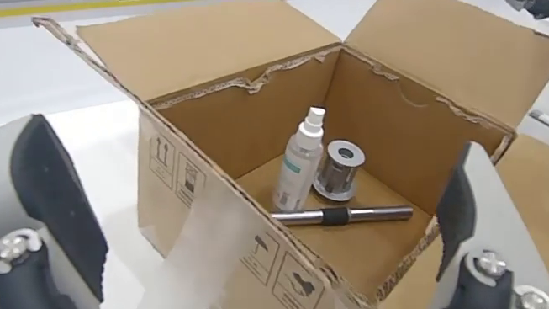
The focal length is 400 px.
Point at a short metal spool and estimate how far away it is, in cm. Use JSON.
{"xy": [342, 171], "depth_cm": 47.7}
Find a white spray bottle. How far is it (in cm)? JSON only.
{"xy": [298, 158], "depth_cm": 44.2}
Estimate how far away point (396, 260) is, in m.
0.457
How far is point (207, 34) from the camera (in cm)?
45.6
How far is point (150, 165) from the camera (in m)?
0.355
